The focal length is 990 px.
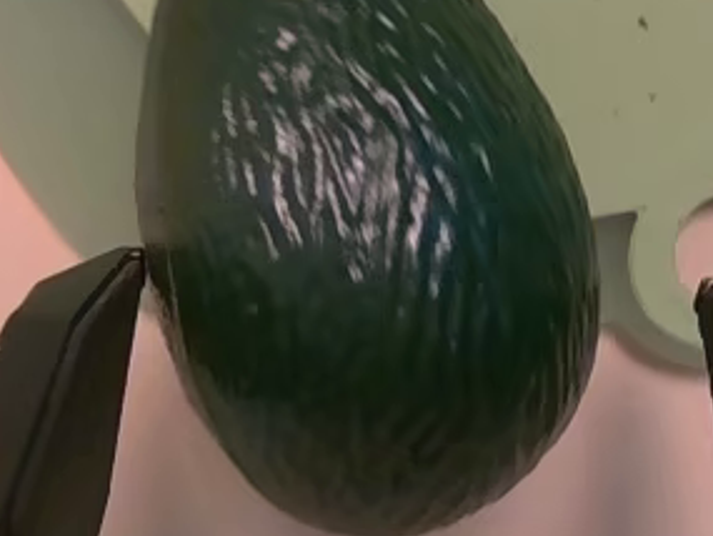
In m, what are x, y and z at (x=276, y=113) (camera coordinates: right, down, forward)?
(-0.009, -0.016, 0.105)

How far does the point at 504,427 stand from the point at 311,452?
0.070 ft

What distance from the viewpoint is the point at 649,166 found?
162mm

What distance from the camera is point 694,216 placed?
0.167 metres

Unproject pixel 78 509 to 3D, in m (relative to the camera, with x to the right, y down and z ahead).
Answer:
(-0.027, 0.023, 0.095)

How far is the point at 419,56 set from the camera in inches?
4.12

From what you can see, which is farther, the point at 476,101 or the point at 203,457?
the point at 203,457

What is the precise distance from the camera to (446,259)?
0.102m

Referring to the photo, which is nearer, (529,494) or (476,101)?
(476,101)

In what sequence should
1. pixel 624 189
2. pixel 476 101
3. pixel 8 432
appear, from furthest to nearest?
1. pixel 624 189
2. pixel 476 101
3. pixel 8 432

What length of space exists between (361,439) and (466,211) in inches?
1.06

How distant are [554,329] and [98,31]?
9.1 cm

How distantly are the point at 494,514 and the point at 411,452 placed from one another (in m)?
0.084

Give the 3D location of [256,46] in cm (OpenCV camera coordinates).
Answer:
(-1.1, -2.4, 10.7)

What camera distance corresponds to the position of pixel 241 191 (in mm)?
107

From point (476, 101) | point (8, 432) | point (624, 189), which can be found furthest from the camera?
point (624, 189)

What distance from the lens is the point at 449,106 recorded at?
104 millimetres

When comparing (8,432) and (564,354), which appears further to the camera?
(564,354)

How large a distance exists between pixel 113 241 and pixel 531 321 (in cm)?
8.7

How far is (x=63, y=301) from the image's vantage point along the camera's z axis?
0.338ft

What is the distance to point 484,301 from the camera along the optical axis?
10.3 centimetres

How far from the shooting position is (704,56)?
0.157 meters
